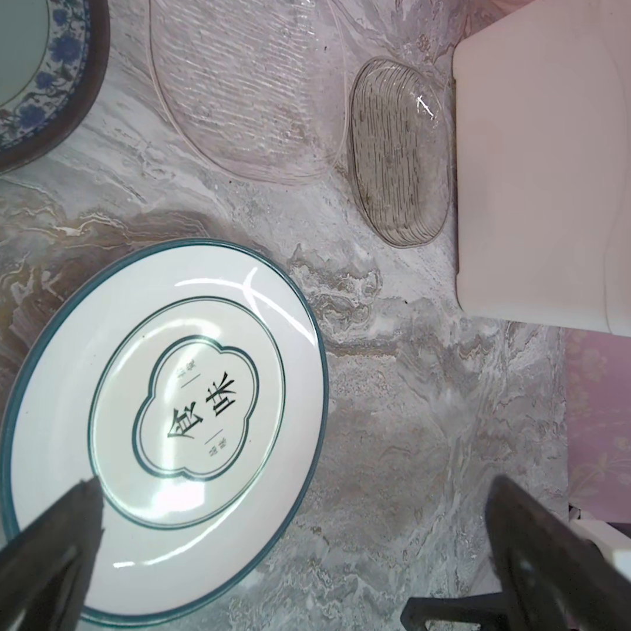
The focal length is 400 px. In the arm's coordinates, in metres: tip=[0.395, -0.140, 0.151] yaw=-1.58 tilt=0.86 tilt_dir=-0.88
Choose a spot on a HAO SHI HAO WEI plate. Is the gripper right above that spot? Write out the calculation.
HAO SHI HAO WEI plate: at (171, 387)
Where the gripper would land: (117, 393)
Gap right in the image ≈ 0.028 m
Gap up in the image ≈ -0.001 m
Image right, in the arm's axes = (cos(yaw), sin(yaw)) = (cos(-1.58), sin(-1.58)) = (-0.009, -1.000)
Image up, in the arm's axes = (-sin(yaw), cos(yaw)) = (1.000, -0.009)
Move = gap right × image right + gap up × image up = 0.028 × (-0.009, -1.000) + (-0.001) × (1.000, -0.009) = (-0.001, -0.028) m
Target = tip + move = (0.395, -0.140) + (-0.001, -0.028) = (0.394, -0.168) m
Distance to move = √((-0.001)² + (-0.028)²) = 0.028 m
Lined up (within 0.02 m)? 0.028 ≥ 0.02, so no
